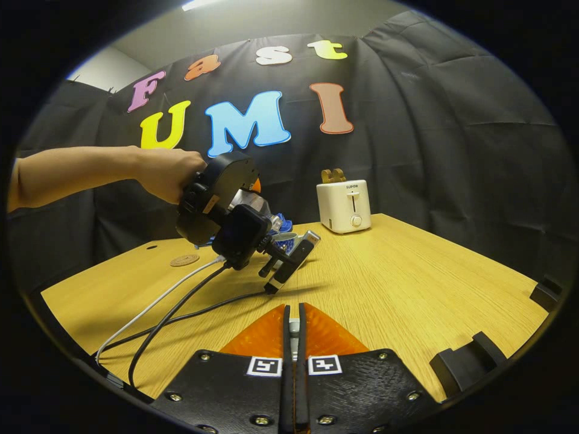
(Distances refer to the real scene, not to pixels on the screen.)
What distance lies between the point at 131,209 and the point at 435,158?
55.56 inches

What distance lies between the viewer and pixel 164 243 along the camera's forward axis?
2.405 feet

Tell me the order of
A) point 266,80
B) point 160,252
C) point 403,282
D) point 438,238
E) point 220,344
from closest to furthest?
point 220,344 → point 403,282 → point 438,238 → point 160,252 → point 266,80

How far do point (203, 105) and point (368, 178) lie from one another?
0.840m

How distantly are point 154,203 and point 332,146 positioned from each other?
85.6 cm

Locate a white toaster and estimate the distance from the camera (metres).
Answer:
[344, 205], 0.516 metres

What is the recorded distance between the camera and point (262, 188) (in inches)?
29.29

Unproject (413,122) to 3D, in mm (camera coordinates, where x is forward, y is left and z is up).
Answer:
(591, -520, 461)

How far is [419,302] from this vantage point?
175 mm

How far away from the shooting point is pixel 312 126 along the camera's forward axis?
2.328 ft

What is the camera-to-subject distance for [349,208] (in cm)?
51.6

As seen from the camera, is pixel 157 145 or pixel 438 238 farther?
pixel 157 145

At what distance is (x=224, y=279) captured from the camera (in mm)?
342

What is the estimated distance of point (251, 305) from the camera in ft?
0.809

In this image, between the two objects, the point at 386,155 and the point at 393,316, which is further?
the point at 386,155

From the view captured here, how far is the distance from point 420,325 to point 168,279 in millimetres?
479

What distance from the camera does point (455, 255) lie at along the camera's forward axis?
10.01 inches

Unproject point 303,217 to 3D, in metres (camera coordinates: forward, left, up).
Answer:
(0.765, -0.054, -0.004)
